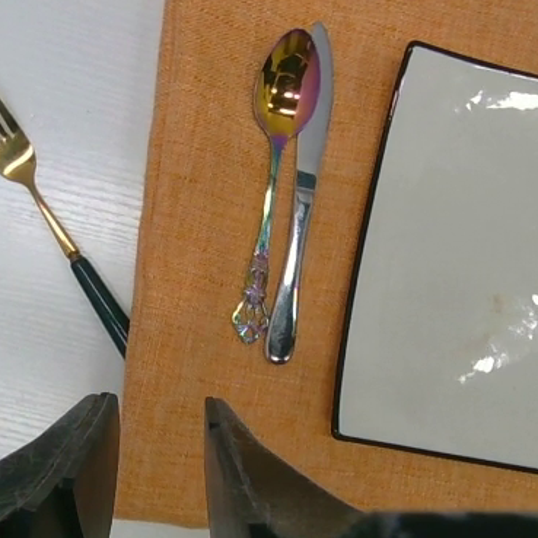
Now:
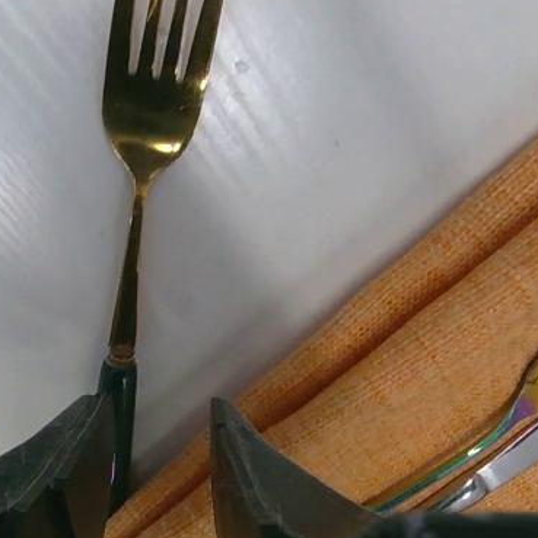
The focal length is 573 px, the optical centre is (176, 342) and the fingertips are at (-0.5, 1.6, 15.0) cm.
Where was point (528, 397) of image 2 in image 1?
[274, 132]
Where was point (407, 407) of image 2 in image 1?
[213, 179]
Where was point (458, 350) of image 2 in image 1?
[192, 133]
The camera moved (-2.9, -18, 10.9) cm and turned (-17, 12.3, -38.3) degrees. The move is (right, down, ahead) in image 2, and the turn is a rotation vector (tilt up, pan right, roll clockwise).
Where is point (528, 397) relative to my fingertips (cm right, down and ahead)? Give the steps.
Same point in image 1: (274, 132)
Lens distortion: small
Corrected for the turn = (274, 132) rotated by (17, -12.3, 38.3) degrees = (342, 20)
Shift in y = 20 - 397 = -377 px
Pixels from centre = 20 - 342 = -322 px
Depth = (focal length * move down - pixels from centre * move ahead) / shift = (573 * (-18) - (-322) * 10.9) / (-377) = (-10314 - (-3509.8)) / (-377) = -6804.2 / (-377) = 18.0 cm
Right of the camera = (x - centre x) * depth / focal length = (528 - 176) * 18.0 / 573 = 11.1 cm
Down from the camera = (y - centre y) * depth / focal length = (397 - 342) * 18.0 / 573 = 1.7 cm
From the fingertips = (right, down, depth) - fingertips = (11.1, 1.7, 18.0) - (-0.5, 1.6, 15.0) = (11.6, 0.1, 3.0) cm
Between the fingers? no
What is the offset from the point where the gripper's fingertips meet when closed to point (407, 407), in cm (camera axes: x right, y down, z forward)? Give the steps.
Same point in image 1: (213, 179)
Lens distortion: small
Corrected for the turn = (213, 179) rotated by (17, -12.3, 38.3) degrees = (259, 15)
Shift in y = 15 - 407 = -392 px
Pixels from centre = 15 - 342 = -327 px
Depth = (focal length * move down - pixels from centre * move ahead) / shift = (573 * (-18) - (-327) * 10.9) / (-392) = (-10314 - (-3564.3)) / (-392) = -6749.7 / (-392) = 17.2 cm
Right of the camera = (x - centre x) * depth / focal length = (407 - 176) * 17.2 / 573 = 6.9 cm
Down from the camera = (y - centre y) * depth / focal length = (407 - 342) * 17.2 / 573 = 2.0 cm
From the fingertips = (right, down, depth) - fingertips = (6.9, 2.0, 17.2) - (-0.5, 1.6, 15.0) = (7.4, 0.4, 2.2) cm
Between the fingers? no
